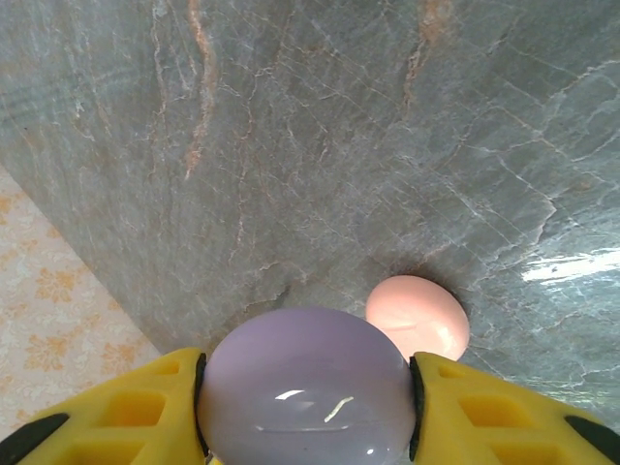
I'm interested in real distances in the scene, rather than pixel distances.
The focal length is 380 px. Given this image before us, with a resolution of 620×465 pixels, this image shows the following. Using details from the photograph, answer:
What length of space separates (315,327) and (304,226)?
0.445 feet

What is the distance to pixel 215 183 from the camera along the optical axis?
9.31 inches

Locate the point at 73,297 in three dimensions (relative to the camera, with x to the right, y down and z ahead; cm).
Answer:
(-36.1, 10.3, 56.3)

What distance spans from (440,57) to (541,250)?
7.8 cm

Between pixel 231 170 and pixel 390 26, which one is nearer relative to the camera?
pixel 390 26

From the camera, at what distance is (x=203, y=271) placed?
1.024 feet

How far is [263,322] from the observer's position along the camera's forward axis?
0.078 m

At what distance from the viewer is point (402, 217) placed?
167 mm

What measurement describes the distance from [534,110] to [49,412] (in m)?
0.143

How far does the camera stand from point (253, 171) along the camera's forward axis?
0.209 meters

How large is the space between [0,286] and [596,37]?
67.1cm

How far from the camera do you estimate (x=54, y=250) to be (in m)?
0.568

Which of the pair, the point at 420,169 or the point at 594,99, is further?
the point at 420,169

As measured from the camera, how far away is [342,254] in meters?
0.203

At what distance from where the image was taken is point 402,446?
0.237ft

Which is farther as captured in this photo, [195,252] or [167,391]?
[195,252]

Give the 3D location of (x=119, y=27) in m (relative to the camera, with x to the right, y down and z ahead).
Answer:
(-0.109, -0.113, 0.210)
